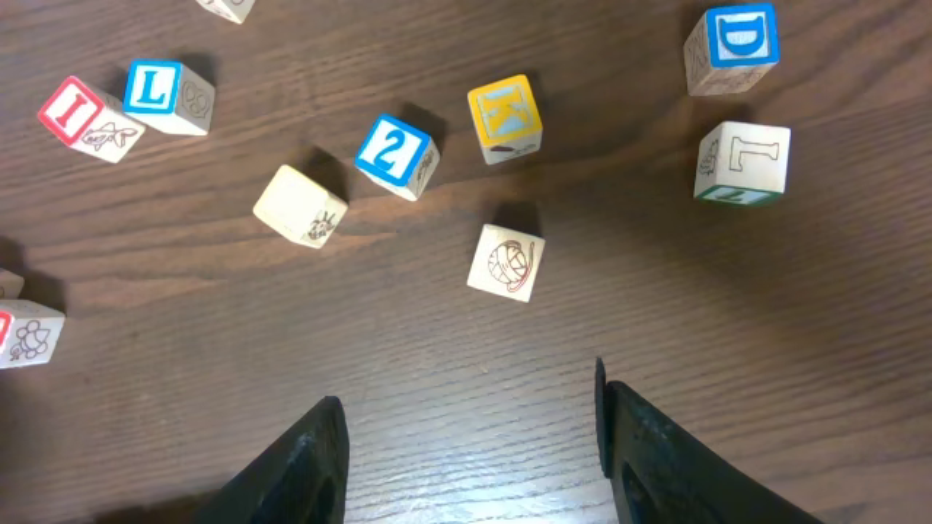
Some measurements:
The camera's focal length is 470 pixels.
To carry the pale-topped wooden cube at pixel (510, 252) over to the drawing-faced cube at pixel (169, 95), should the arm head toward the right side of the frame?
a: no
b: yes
a

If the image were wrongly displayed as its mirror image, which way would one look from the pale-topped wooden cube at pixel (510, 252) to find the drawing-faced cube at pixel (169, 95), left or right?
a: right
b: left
a

